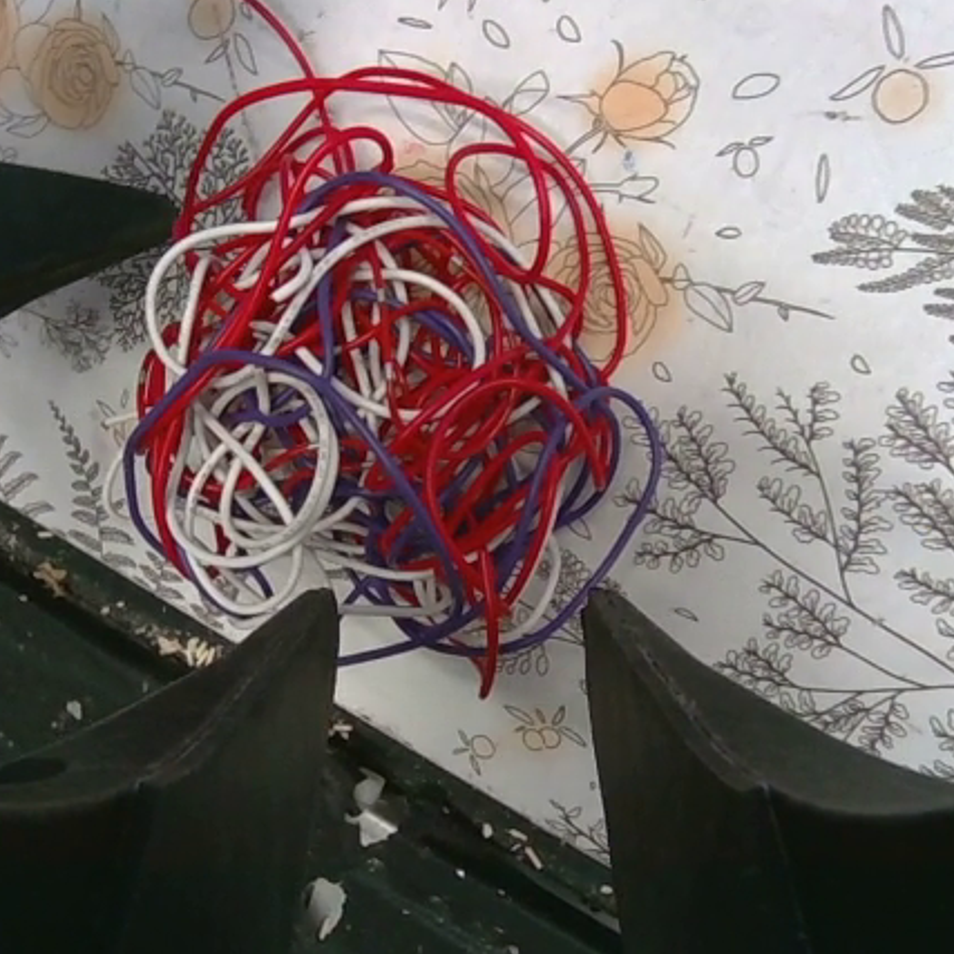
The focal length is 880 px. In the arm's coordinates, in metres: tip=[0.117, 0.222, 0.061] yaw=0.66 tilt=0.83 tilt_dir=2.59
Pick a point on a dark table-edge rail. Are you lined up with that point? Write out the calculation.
Dark table-edge rail: at (21, 671)
Spot straight below the gripper: (474, 603)
Error right in the picture ≈ -0.161 m
Error up in the picture ≈ -0.043 m
Picture right, in the arm's axes = (cos(yaw), sin(yaw)) = (cos(0.66), sin(0.66)) = (0.790, 0.613)
Picture up, in the arm's axes = (-sin(yaw), cos(yaw)) = (-0.613, 0.790)
Move = error right * picture right + error up * picture up = -0.161 * (0.790, 0.613) + (-0.043) * (-0.613, 0.790) = (-0.101, -0.133) m
New position = tip + move = (0.117, 0.222) + (-0.101, -0.133) = (0.016, 0.089) m
Distance to move = sqrt((-0.101)^2 + (-0.133)^2) = 0.167 m
Lined up (within 0.02 m)? 0.167 >= 0.02, so no
